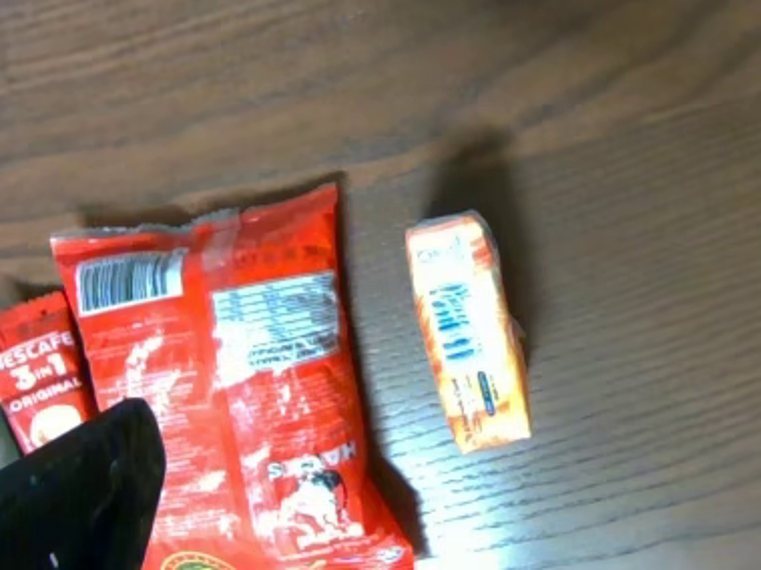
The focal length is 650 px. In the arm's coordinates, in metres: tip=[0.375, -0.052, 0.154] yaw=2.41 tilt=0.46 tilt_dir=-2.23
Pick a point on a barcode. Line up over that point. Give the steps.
Barcode: at (127, 279)
Spot straight below the gripper: (486, 326)
Error right in the picture ≈ -0.132 m
Error up in the picture ≈ 0.011 m
Picture right, in the arm's axes = (cos(yaw), sin(yaw)) = (cos(2.41), sin(2.41)) = (-0.744, 0.668)
Picture up, in the arm's axes = (-sin(yaw), cos(yaw)) = (-0.668, -0.744)
Move = error right × picture right + error up × picture up = -0.132 × (-0.744, 0.668) + 0.011 × (-0.668, -0.744) = (0.091, -0.096) m
Target = tip + move = (0.375, -0.052) + (0.091, -0.096) = (0.466, -0.148) m
Distance to move = √(0.091² + (-0.096)²) = 0.132 m
Lined up already (within 0.02 m)? 0.132 ≥ 0.02, so no
